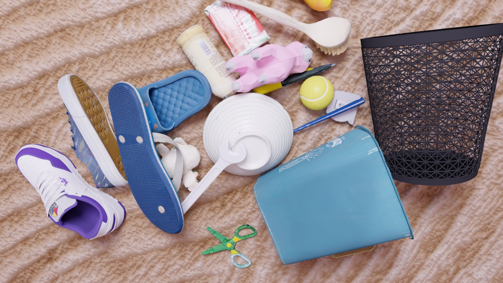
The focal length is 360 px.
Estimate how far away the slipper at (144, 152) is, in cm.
66.9
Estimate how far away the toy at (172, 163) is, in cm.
71.3
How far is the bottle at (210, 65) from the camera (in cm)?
68.3
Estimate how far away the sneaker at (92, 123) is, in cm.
68.9
